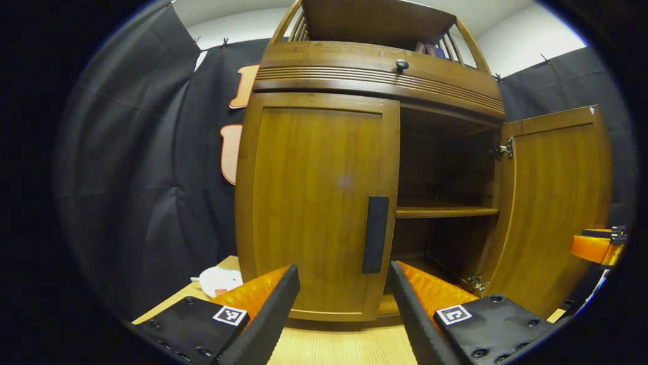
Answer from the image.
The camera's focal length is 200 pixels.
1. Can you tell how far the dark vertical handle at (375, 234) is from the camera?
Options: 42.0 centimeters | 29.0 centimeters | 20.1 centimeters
29.0 centimeters
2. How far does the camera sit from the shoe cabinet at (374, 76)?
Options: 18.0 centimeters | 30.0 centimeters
30.0 centimeters
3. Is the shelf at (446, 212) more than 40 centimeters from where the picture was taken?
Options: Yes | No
No
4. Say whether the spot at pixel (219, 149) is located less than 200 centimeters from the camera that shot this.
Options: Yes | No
Yes
